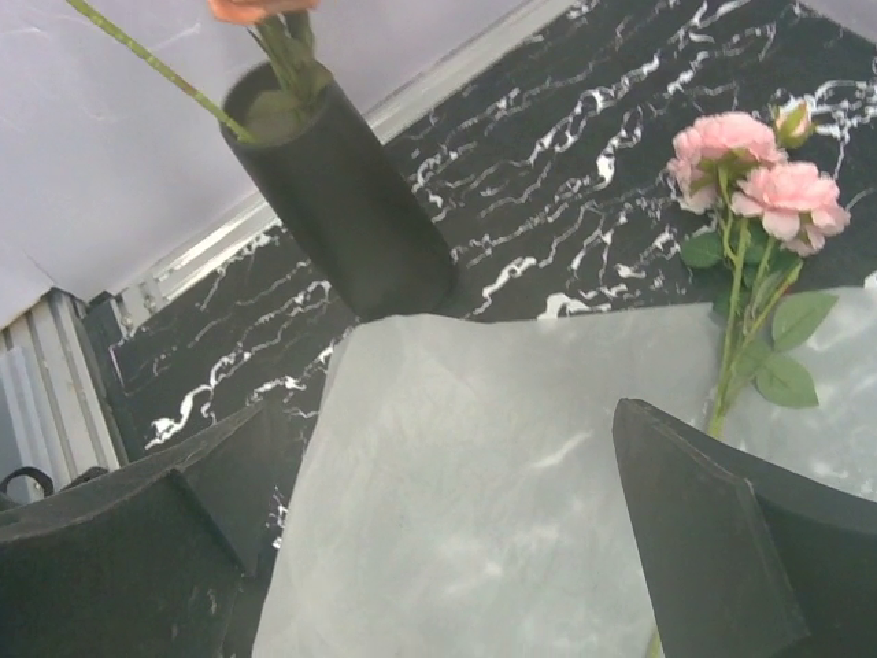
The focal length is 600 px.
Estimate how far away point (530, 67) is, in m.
0.577
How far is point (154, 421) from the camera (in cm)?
53.4
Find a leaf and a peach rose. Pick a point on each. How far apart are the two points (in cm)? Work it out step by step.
Leaf: at (803, 309), depth ≈ 40.7 cm
Peach rose: at (787, 195), depth ≈ 39.1 cm
Difference in the image plane ≈ 7.7 cm
Depth difference = 40.7 − 39.1 = 1.6 cm
Total distance = √(difference in the image plane² + depth difference²) = √(7.7² + 1.6²) = 7.9 cm
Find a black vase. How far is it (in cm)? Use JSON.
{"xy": [336, 191], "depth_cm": 35.9}
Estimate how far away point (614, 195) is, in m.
0.496
